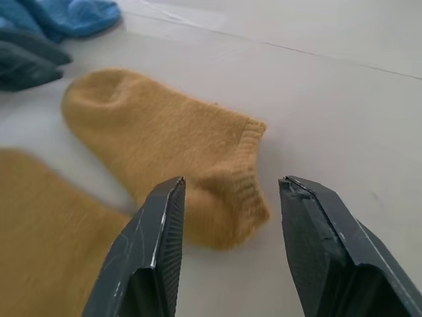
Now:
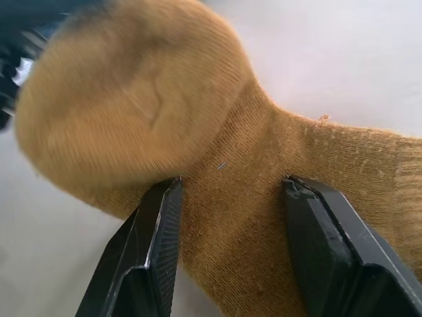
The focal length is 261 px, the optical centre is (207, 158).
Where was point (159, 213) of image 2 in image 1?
on the gripper
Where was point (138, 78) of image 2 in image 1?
out of view
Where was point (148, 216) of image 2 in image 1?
on the gripper
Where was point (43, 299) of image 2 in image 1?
out of view
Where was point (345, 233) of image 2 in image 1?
on the gripper
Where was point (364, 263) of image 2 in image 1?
on the gripper
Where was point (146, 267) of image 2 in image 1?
on the gripper
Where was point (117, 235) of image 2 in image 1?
on the gripper
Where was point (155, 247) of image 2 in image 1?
on the gripper
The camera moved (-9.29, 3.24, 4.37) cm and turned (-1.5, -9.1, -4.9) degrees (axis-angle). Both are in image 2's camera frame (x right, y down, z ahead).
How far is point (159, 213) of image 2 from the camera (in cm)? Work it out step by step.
In image 1: it moves with the camera, so can't triangulate
Depth ≈ 7.1 cm
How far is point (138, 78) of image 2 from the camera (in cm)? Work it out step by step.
In image 1: out of view, so can't triangulate
Depth ≈ 9.1 cm
